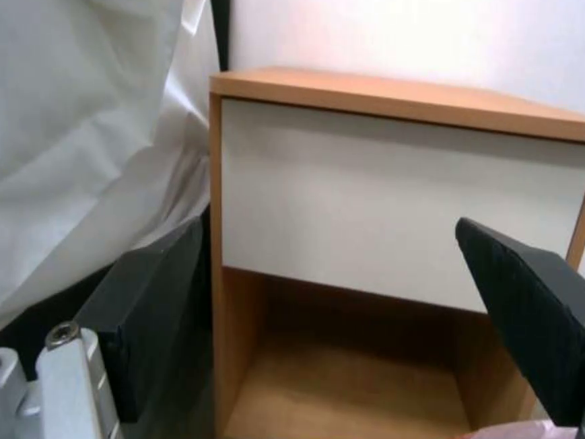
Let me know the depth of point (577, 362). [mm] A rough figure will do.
I'd say 76 millimetres.
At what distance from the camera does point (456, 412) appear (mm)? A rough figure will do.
525 millimetres, roughly.
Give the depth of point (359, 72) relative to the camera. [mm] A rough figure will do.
Point (359, 72) sits about 615 millimetres away.
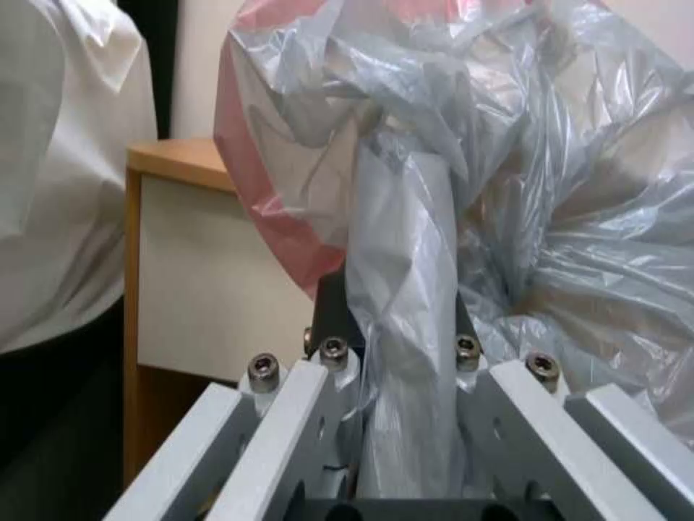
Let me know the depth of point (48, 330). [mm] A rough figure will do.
I'd say 324 millimetres.
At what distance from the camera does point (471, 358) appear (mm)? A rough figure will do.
96 millimetres, roughly.
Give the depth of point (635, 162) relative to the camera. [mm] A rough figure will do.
Point (635, 162) sits about 124 millimetres away.
